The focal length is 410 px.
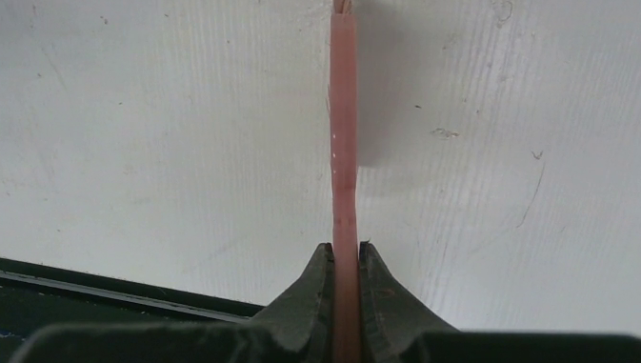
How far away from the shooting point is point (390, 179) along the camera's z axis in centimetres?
28.1

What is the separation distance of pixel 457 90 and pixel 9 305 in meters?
0.469

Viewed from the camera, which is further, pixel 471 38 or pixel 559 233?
pixel 559 233

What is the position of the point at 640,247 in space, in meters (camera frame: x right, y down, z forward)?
(0.217, 0.044, 0.258)

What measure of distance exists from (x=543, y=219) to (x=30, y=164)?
39.6 centimetres

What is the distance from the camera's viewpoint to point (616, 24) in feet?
0.715

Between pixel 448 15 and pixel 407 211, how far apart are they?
5.08 inches

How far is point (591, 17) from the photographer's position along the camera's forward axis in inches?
8.66

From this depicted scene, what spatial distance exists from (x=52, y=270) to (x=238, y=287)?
0.183m

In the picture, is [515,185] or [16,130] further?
[16,130]

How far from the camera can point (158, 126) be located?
0.307 metres

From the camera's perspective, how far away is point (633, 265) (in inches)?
10.37

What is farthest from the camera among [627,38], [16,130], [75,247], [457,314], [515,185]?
[75,247]

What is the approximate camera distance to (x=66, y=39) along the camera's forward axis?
297 mm

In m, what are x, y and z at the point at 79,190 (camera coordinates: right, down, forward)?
(-0.195, 0.007, 0.346)

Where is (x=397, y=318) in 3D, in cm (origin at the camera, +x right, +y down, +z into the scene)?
(1.5, 2.7, 7.8)

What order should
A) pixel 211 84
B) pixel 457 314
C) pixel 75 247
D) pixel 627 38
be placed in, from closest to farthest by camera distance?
pixel 627 38 → pixel 211 84 → pixel 457 314 → pixel 75 247

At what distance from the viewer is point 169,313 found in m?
0.383

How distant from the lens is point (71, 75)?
0.307 meters

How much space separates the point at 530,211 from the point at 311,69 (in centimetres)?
17.4

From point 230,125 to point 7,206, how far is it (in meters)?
0.229

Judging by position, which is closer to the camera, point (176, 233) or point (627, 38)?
point (627, 38)

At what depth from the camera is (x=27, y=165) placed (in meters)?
0.348
